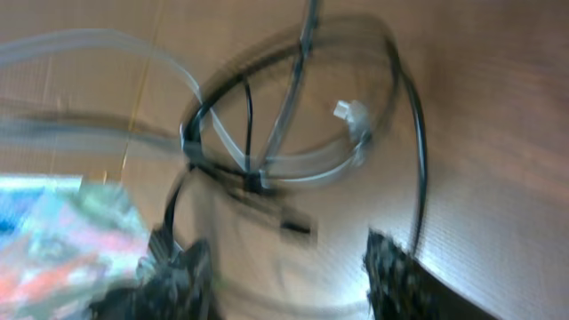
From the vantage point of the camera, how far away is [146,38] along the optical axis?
80.5 cm

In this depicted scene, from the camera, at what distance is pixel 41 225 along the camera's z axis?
86.1 cm

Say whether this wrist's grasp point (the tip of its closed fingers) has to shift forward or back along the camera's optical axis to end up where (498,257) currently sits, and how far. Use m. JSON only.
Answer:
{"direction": "forward", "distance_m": 0.133}

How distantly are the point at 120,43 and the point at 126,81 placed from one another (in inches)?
4.07

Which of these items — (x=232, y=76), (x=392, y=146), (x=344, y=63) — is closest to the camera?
(x=392, y=146)

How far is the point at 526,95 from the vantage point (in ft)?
0.733

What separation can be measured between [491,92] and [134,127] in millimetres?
885

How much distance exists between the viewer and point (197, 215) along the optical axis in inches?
22.16

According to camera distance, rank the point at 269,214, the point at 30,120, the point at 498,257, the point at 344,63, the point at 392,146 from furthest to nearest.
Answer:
the point at 30,120
the point at 269,214
the point at 344,63
the point at 392,146
the point at 498,257

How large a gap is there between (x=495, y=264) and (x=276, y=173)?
26.7cm

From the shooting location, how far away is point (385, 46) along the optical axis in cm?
31.2

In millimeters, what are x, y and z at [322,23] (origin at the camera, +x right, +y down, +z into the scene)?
(53, -177, 377)

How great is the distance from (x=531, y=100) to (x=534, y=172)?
0.056 meters

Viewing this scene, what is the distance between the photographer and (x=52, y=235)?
89.4 centimetres

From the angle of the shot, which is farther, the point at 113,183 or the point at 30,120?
the point at 113,183

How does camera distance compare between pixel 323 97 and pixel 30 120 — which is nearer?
pixel 323 97

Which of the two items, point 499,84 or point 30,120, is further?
point 30,120

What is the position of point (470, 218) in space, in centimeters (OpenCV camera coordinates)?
(16.0, 5.0, 24.3)

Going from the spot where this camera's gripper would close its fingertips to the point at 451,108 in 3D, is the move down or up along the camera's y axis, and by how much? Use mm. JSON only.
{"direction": "up", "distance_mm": 81}

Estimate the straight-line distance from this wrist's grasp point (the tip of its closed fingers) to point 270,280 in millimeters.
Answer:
340

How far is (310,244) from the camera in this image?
36.2 cm

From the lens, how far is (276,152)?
0.418 meters

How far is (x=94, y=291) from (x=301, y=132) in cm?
112.5

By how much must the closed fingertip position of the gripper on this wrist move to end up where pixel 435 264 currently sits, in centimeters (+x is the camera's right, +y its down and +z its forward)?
(13.9, 6.1, 16.5)

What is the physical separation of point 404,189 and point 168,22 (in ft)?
2.412

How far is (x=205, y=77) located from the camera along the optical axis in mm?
583

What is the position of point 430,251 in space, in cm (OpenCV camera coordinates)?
(13.6, 8.5, 26.3)
